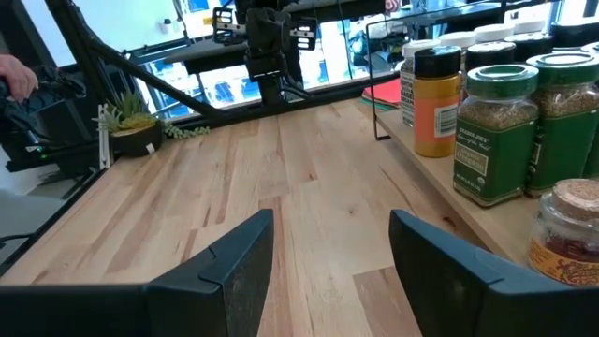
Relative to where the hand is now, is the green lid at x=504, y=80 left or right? right
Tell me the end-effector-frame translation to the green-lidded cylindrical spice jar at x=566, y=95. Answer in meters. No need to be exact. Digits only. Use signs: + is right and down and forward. [0.17, -0.03, 0.12]
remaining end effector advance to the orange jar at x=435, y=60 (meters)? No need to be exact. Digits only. 0.22
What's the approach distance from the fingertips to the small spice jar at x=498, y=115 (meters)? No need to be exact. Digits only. 0.12
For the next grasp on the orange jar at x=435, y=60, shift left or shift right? right
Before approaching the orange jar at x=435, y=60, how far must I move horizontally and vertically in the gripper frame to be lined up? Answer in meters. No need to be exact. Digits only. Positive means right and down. [0.12, -0.05]
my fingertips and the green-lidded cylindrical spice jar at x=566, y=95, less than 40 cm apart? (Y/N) Y
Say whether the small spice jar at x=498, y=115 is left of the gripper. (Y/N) N
